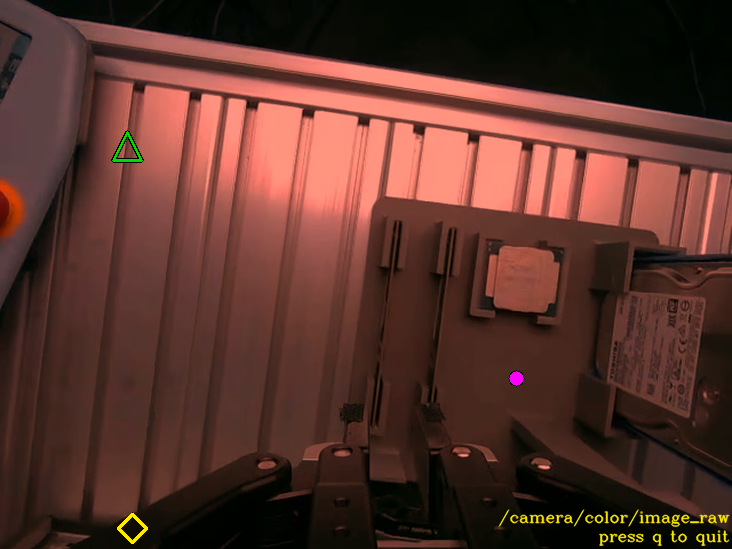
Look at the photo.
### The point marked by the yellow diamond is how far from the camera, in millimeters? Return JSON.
{"answer_mm": 75}

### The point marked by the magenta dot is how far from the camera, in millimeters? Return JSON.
{"answer_mm": 317}

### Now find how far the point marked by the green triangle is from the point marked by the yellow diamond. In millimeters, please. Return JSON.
{"answer_mm": 303}

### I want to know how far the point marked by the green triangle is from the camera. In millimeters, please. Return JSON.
{"answer_mm": 314}

